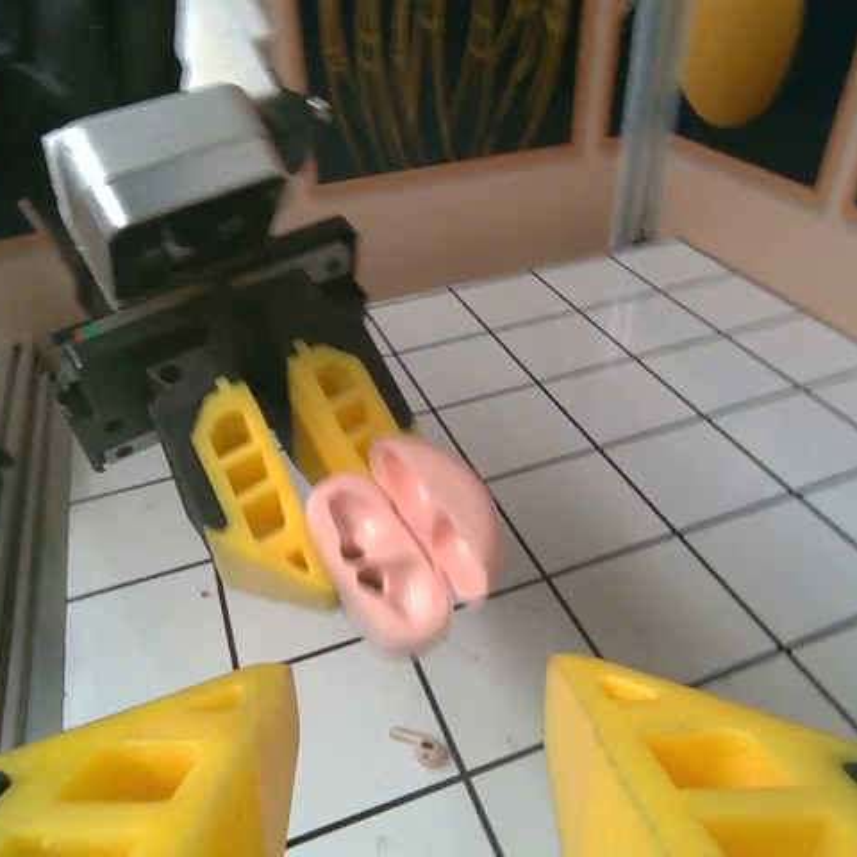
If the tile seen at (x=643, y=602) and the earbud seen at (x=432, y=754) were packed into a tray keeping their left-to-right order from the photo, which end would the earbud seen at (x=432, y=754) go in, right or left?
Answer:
Left.
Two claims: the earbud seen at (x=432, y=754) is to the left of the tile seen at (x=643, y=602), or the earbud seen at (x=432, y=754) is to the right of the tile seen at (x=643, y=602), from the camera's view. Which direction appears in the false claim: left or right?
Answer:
Right.
